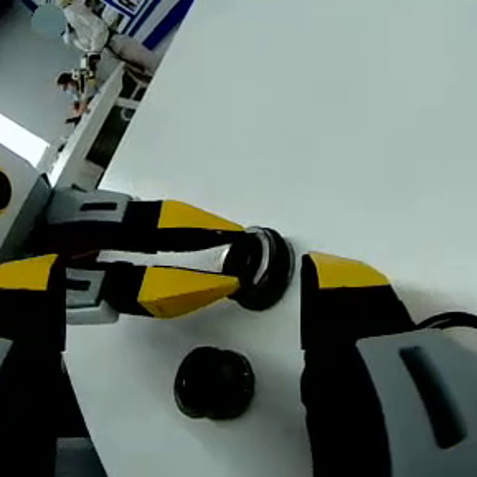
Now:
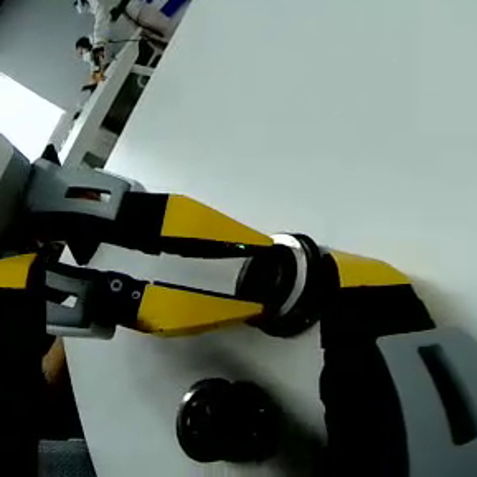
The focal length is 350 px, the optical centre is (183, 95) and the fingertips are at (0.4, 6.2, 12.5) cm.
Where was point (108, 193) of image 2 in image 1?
[115, 204]
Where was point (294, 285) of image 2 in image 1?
[261, 261]
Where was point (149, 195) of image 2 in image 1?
[147, 202]
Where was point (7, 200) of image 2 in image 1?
[33, 209]
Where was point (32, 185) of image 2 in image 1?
[52, 201]
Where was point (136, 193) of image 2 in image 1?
[137, 202]
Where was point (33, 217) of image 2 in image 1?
[51, 227]
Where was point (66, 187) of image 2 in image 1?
[81, 203]
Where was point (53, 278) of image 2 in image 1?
[72, 272]
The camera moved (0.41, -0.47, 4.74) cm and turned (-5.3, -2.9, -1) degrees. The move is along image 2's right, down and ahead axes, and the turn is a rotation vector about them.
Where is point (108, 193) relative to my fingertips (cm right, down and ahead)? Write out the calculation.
Same point in image 1: (115, 204)
Lens distortion: small
Corrected for the turn = (115, 204) rotated by (5.3, 2.9, 1) degrees = (133, 168)
Shift in x = 133 − 108 = 25 px
Pixels from centre = 133 − 183 = -50 px
Depth = (focal length × move right − pixels from centre × move ahead) / shift = (350 × 0.41 − (-50) × 4.74) / 25 = (143.5 − (-237)) / 25 = 380.5 / 25 = 15.2 cm
Right of the camera ≈ -3.4 cm
Down from the camera ≈ 4.5 cm
From the fingertips = (right, down, depth) − fingertips = (-3.4, 4.5, 15.2) − (0.4, 6.2, 12.5) = (-3.8, -1.7, 2.7) cm
Between the fingers? no
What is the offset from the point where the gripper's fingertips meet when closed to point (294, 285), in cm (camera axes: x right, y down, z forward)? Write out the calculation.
Same point in image 1: (261, 261)
Lens distortion: too large to triangulate
Depth by eye ≈ 10.9 cm
Right of the camera ≈ 4.0 cm
Down from the camera ≈ 6.9 cm
From the fingertips = (right, down, depth) − fingertips = (4.0, 6.9, 10.9) − (0.4, 6.2, 12.5) = (3.6, 0.7, -1.6) cm
Between the fingers? maybe
